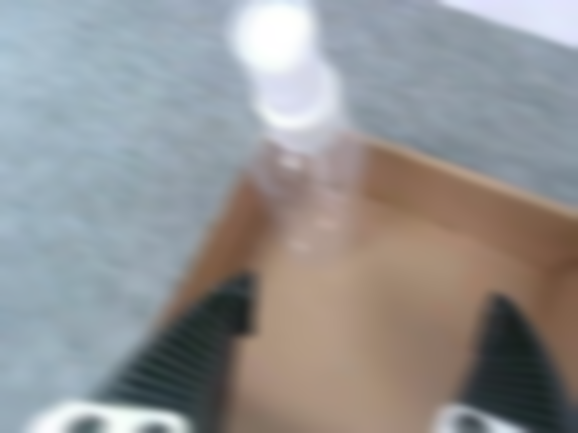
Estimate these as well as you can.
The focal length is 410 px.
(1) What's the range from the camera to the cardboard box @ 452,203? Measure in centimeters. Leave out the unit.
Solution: 19.8
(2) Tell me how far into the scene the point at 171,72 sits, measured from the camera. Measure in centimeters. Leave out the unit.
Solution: 27.7
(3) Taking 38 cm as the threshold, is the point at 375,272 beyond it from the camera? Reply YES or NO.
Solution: NO
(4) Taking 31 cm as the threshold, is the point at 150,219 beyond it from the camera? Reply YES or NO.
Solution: NO
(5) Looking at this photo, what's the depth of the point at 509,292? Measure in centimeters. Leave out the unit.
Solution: 20.4
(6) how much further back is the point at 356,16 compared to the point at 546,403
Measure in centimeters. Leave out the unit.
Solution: 21.1
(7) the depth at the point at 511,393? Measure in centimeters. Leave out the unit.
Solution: 8.1
